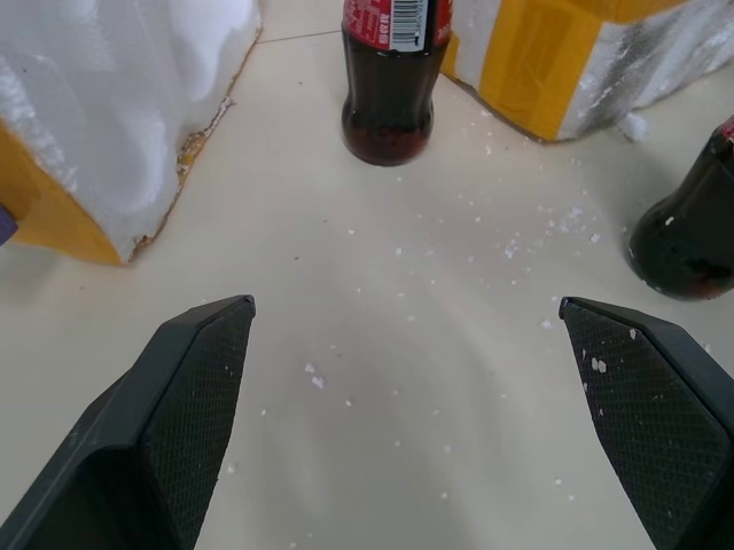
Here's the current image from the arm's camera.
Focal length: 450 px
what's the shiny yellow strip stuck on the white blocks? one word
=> Tape
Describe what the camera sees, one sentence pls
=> Two dark gripper fingers are open over a pale surface scattered with white crumbs, with two bottles of dark drink and white foam-like blocks with yellow tape around them.
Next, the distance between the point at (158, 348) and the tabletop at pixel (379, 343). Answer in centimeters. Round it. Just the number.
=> 15
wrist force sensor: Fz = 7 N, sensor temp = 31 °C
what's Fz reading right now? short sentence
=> Fz is reading 7 N.
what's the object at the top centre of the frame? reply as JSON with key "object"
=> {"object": "bottle of dark soda"}
